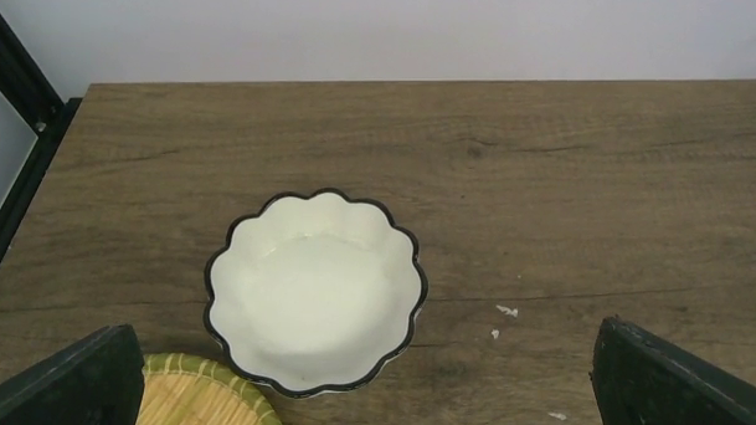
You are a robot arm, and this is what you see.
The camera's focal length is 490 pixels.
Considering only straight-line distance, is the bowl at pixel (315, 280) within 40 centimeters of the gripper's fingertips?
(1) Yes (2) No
(1) Yes
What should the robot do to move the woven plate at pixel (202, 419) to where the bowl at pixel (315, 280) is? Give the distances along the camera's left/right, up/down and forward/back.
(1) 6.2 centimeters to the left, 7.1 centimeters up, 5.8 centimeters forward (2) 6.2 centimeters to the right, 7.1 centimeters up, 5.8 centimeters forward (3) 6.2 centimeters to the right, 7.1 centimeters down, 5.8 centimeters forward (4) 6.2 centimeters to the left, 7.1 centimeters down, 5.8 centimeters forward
(2) 6.2 centimeters to the right, 7.1 centimeters up, 5.8 centimeters forward
